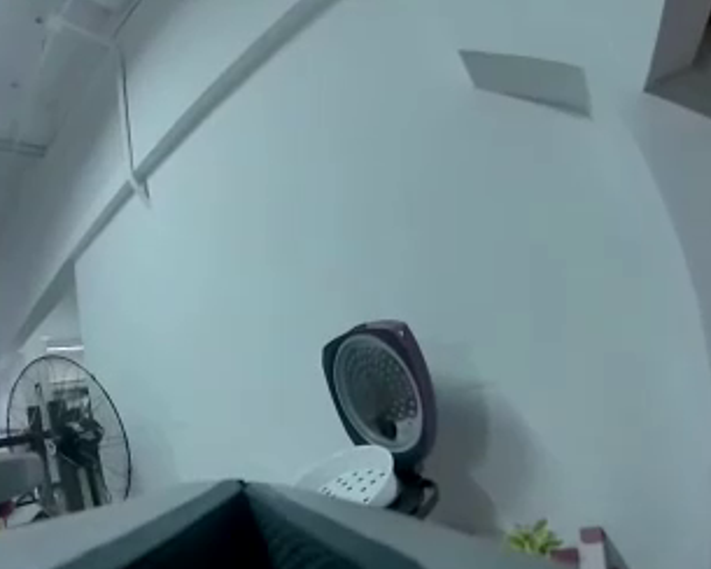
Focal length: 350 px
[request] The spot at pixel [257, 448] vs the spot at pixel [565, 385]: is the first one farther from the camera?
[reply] Yes.
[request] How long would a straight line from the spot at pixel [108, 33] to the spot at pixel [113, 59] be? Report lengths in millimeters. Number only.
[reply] 166
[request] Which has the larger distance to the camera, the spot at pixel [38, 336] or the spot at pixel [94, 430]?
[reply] spot at pixel [38, 336]
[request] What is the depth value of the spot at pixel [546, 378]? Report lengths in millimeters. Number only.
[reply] 632
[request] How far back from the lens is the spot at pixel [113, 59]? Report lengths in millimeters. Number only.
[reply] 1430
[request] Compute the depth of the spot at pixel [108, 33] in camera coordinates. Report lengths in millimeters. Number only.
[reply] 1393
